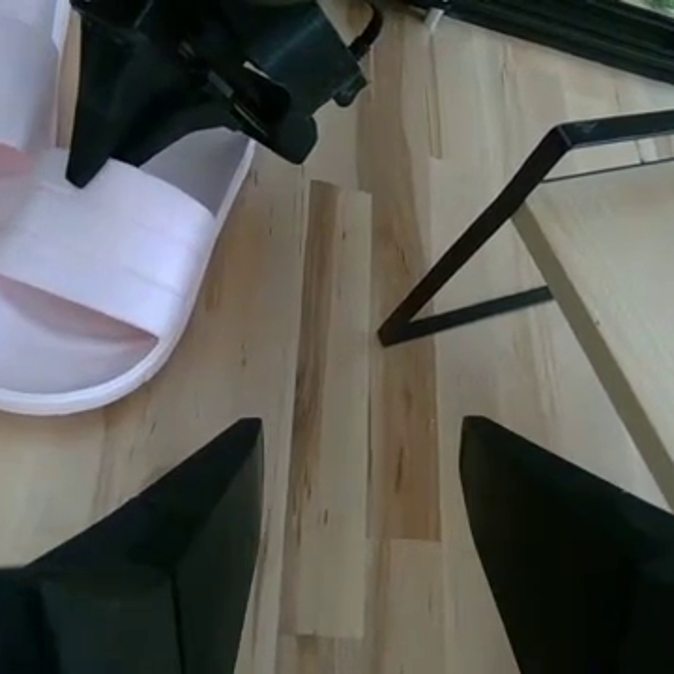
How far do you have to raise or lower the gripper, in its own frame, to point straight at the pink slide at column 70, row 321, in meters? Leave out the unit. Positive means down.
+0.043
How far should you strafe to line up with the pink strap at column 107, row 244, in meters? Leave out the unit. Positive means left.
+0.110
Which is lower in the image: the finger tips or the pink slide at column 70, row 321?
the finger tips
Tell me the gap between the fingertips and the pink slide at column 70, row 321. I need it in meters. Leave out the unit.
0.240
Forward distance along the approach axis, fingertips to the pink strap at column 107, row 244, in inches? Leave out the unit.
7.6
